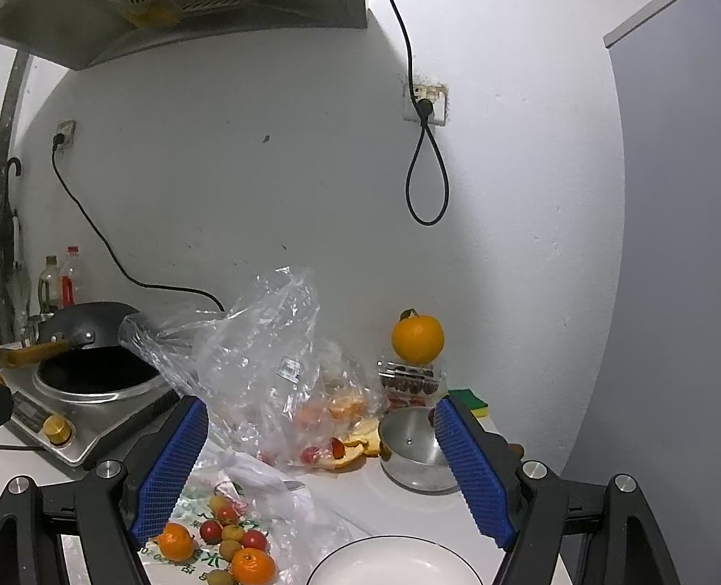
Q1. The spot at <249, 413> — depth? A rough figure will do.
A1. 453 mm

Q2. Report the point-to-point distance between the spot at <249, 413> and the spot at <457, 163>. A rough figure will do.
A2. 613 mm

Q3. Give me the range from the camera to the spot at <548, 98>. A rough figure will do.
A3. 641 mm

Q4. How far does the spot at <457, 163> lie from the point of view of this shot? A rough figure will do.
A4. 680 mm

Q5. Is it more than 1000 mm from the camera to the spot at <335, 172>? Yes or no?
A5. no

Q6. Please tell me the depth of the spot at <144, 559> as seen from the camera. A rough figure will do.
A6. 237 mm

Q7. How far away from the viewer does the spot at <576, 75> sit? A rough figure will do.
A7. 623 mm

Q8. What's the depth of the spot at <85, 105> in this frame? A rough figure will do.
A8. 671 mm

